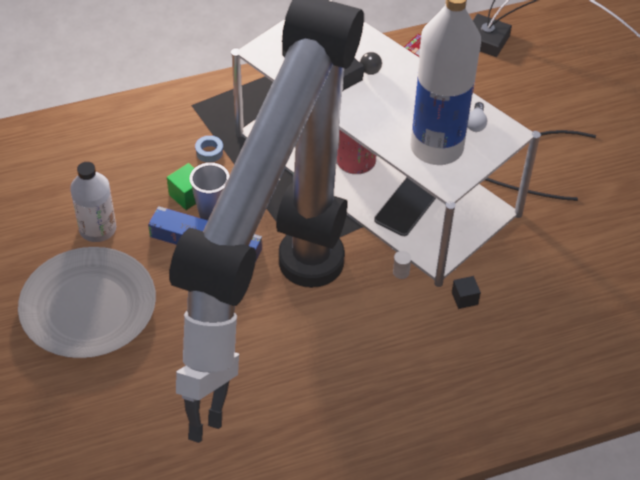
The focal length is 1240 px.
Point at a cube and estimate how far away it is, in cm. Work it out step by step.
Location: (466, 292)
Edges: (463, 278), (469, 306)
Size in the image = sqrt((469 - 463)^2 + (306 - 278)^2) = 29 px
True size ≈ 4.6 cm
Depth = focal length * true size / size in the image = 1240 * 4.6 / 29 = 196.7 cm
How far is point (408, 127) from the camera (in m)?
2.040
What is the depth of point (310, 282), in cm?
207.2
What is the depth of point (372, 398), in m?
1.956
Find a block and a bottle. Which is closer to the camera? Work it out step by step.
Block: pixel (181, 187), depth ≈ 215.8 cm
Bottle: pixel (445, 85), depth ≈ 185.1 cm
Depths: 185.1 < 215.8
Closer to the camera: bottle
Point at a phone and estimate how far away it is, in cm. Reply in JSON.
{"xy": [404, 208], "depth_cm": 217.9}
